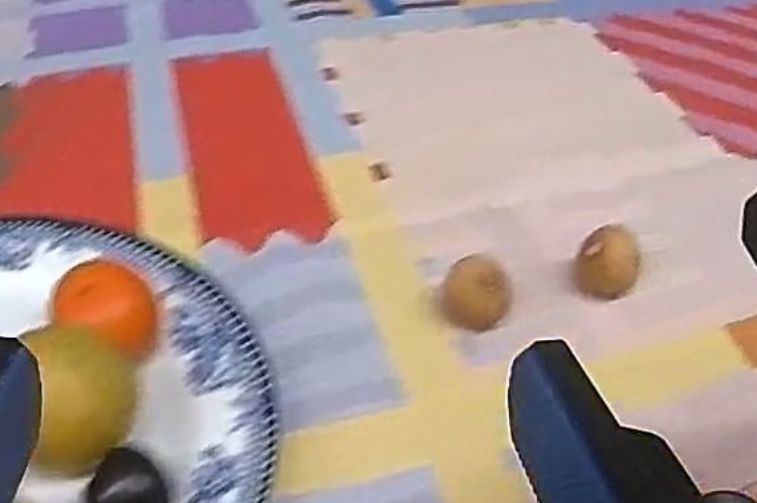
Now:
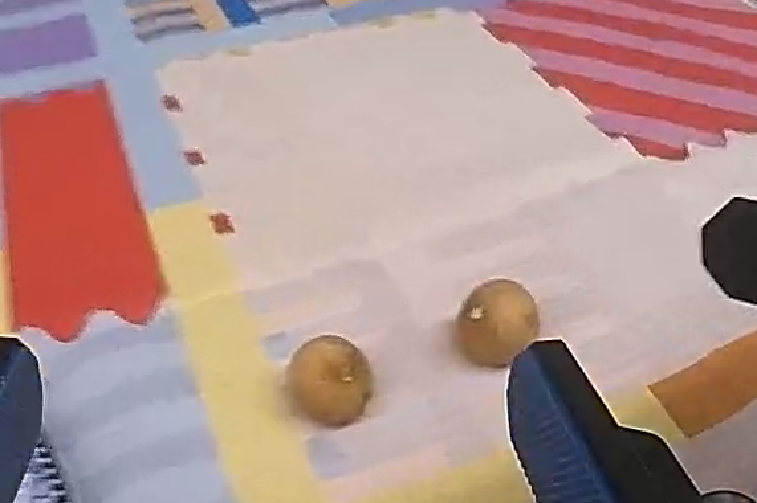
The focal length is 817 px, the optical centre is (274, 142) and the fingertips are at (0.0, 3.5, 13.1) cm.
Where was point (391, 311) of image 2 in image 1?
[522, 249]
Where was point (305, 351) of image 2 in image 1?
[459, 265]
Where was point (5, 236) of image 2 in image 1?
[189, 166]
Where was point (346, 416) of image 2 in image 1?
[488, 322]
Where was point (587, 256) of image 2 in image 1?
[681, 222]
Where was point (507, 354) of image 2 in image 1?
[614, 287]
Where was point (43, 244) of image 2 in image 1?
[223, 175]
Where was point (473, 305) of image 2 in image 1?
[591, 244]
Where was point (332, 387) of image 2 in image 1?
[480, 294]
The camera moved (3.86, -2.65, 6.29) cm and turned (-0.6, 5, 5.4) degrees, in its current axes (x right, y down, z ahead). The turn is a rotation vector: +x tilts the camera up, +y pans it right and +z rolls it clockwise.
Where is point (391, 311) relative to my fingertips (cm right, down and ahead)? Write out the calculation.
Match in image 1: (522, 249)
Lens distortion: small
Corrected for the turn = (522, 249) rotated by (0.6, -5, -5.4) degrees = (454, 218)
Disparity in y = 218 − 311 = -93 px
Pixels from centre = 218 − 142 = 76 px
Depth = (focal length × move down − pixels from centre × move ahead) / disparity = (817 × (-2.65) − 76 × 6.29) / (-93) = (-2165.05 − 478.04) / (-93) = -2643.09 / (-93) = 28.4 cm
Right of the camera ≈ 4.2 cm
Down from the camera ≈ 6.1 cm
From the fingertips = (right, down, depth) − fingertips = (4.2, 6.1, 28.4) − (0.0, 3.5, 13.1) = (4.2, 2.6, 15.3) cm
Between the fingers? no
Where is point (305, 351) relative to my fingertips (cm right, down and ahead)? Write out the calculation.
Match in image 1: (459, 265)
Lens distortion: small
Corrected for the turn = (459, 265) rotated by (0.6, -5, -5.4) degrees = (395, 240)
Disparity in y = 240 − 351 = -111 px
Pixels from centre = 240 − 142 = 98 px
Depth = (focal length × move down − pixels from centre × move ahead) / disparity = (817 × (-2.65) − 98 × 6.29) / (-111) = (-2165.05 − 616.42) / (-111) = -2781.47 / (-111) = 25.1 cm
Right of the camera ≈ 1.0 cm
Down from the camera ≈ 6.6 cm
From the fingertips = (right, down, depth) − fingertips = (1.0, 6.6, 25.1) − (0.0, 3.5, 13.1) = (1.0, 3.1, 12.0) cm
Between the fingers? no
